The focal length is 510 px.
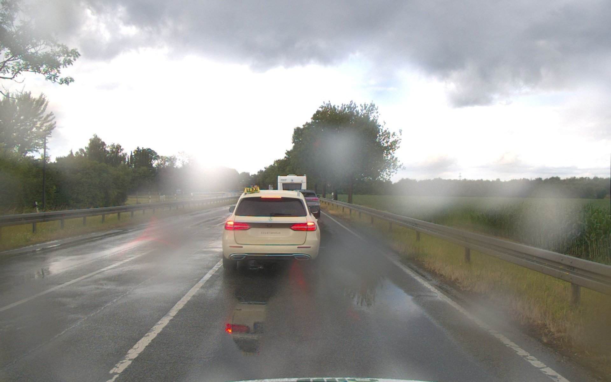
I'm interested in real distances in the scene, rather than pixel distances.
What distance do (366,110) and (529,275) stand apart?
47880 mm

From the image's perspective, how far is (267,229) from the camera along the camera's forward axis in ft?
29.2

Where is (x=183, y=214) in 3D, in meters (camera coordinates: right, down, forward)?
(-8.19, 1.64, 33.16)

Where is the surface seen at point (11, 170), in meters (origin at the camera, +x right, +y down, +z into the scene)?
(-24.53, -1.33, 42.17)

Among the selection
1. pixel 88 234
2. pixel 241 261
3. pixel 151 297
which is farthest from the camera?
pixel 88 234

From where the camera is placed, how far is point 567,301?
621cm

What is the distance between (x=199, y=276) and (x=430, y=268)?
4.38 meters

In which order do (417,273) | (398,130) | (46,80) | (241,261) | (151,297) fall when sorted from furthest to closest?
(398,130) > (46,80) > (417,273) > (241,261) > (151,297)

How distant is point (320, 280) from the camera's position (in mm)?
8780

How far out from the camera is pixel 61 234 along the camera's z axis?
55.4 feet

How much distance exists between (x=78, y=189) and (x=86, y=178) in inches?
60.3

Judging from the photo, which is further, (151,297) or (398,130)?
(398,130)

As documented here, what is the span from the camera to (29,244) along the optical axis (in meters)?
14.4

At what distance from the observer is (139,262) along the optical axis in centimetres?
1101

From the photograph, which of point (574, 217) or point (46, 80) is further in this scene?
point (46, 80)

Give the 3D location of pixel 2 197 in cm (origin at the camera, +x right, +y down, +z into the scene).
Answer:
(-2363, 72, 3940)

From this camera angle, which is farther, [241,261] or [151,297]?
[241,261]

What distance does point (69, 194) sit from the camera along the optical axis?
48292 millimetres

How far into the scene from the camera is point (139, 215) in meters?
29.4

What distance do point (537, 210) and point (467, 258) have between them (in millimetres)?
15963

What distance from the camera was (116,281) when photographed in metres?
8.67

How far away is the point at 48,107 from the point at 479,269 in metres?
57.4

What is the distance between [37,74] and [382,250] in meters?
16.5
